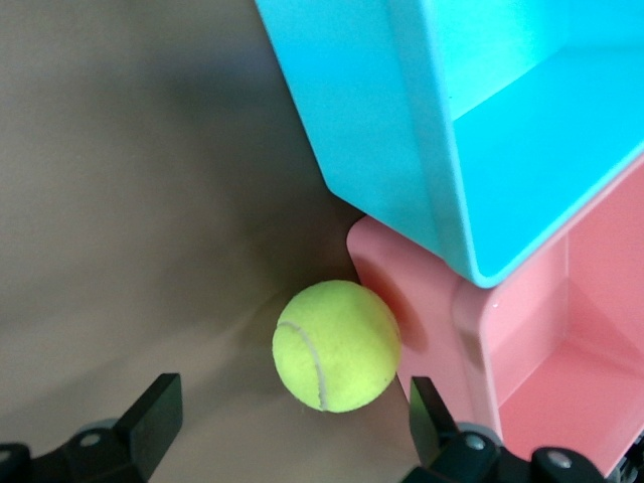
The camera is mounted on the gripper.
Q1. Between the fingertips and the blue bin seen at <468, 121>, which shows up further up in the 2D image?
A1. In the 2D image, the blue bin seen at <468, 121> appears further up.

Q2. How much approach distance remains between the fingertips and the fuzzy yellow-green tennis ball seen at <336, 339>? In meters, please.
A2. About 0.016 m, forward only.

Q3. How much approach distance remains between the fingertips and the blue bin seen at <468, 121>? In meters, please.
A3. About 0.097 m, forward only.

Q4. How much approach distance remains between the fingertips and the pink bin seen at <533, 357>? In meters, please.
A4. About 0.248 m, forward only.

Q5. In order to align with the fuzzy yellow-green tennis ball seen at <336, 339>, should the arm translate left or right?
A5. Pretty sure it's right.

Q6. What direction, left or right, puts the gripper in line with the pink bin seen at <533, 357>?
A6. Pretty sure it's right.

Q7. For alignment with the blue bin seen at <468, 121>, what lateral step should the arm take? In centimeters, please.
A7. For the blue bin seen at <468, 121>: 10.3 cm to the right.

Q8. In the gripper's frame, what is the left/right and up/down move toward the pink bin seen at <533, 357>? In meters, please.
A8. In the end effector's frame, pointing the fingers straight at the pink bin seen at <533, 357> calls for a shift of 0.242 m to the right and 0.095 m down.

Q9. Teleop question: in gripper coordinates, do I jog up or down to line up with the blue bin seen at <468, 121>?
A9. For pointing at the blue bin seen at <468, 121>, the required vertical shift in the gripper frame is up.

